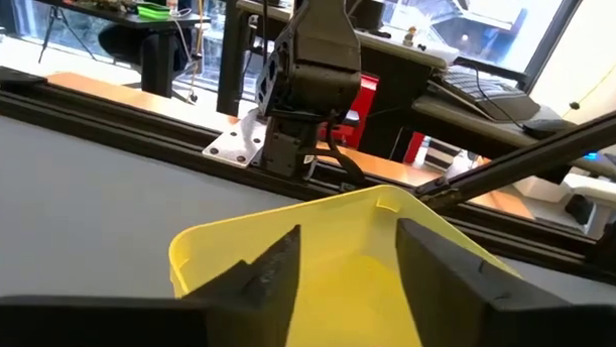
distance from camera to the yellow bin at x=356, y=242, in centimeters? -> 27.4 centimeters
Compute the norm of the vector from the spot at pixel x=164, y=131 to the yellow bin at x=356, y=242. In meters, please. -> 0.258 meters
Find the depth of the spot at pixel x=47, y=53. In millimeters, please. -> 2731 millimeters
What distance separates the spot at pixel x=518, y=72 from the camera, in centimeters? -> 276.3 centimeters
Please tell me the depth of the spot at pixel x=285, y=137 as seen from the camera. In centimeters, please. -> 32.1 centimeters
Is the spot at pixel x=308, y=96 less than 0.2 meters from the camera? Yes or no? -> no
